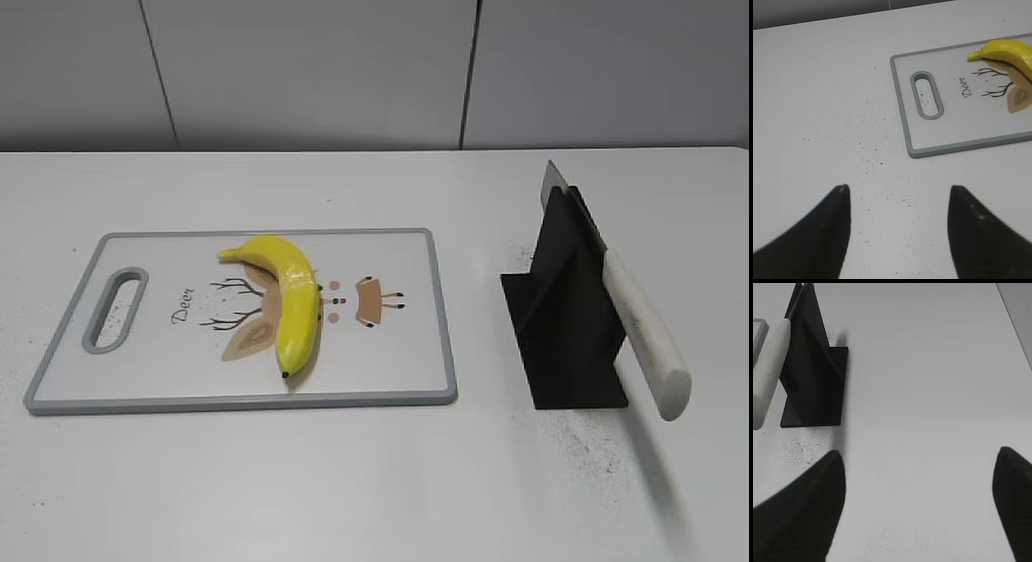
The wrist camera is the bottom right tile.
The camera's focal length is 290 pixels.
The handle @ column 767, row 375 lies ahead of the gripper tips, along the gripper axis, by 5.8 in.
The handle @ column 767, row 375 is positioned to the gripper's left.
